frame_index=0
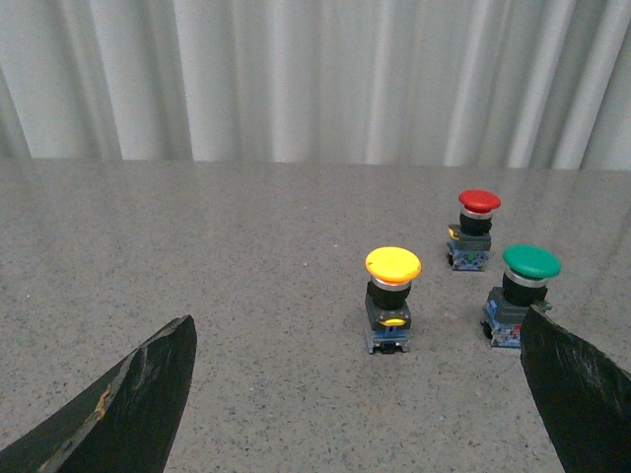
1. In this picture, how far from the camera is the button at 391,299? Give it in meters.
It's about 0.272 m away.
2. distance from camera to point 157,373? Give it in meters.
The depth is 0.078 m.
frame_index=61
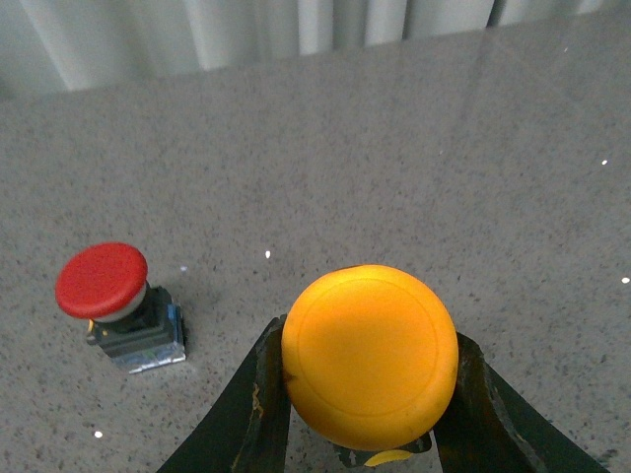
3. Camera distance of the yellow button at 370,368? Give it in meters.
The depth is 0.079 m.
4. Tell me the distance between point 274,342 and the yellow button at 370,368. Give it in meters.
0.020 m or so.
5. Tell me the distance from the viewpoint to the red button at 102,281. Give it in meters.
It's 0.163 m away.
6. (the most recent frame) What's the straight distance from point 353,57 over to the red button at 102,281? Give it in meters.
Straight line: 0.394 m.
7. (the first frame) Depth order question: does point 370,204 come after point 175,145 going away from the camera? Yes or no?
no
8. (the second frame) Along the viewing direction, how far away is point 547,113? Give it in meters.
I'd estimate 0.376 m.
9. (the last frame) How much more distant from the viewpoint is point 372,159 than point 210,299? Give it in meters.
Estimated 0.090 m.
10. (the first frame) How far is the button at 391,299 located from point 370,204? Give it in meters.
I'd say 0.284 m.
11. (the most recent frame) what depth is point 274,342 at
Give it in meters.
Somewhere near 0.083 m.
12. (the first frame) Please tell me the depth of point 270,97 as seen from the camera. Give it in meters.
Roughly 0.644 m.
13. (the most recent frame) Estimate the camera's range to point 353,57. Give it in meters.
Roughly 0.453 m from the viewpoint.
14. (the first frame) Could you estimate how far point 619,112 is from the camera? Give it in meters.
It's 0.635 m away.
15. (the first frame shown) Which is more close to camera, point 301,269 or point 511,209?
Point 301,269 is nearer.
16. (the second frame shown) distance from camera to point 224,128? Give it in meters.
Roughly 0.362 m.
